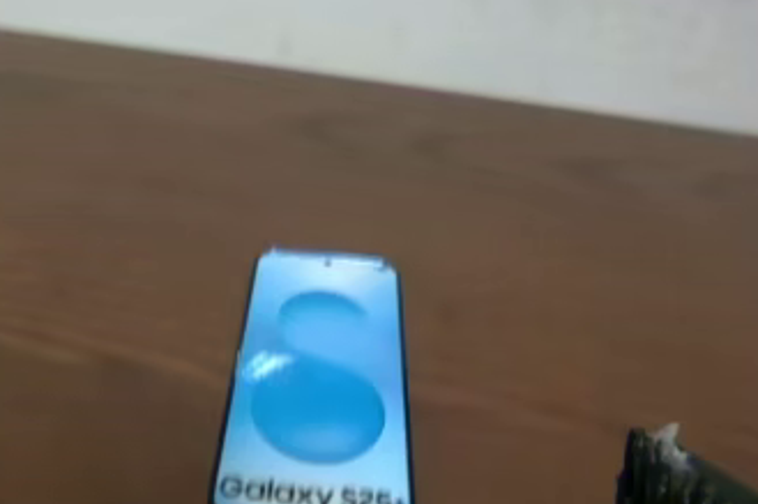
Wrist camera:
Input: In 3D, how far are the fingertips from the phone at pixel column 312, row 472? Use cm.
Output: About 19.6 cm.
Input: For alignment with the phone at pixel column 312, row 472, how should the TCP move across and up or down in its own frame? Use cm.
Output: Right: 0.3 cm, down: 13.9 cm.
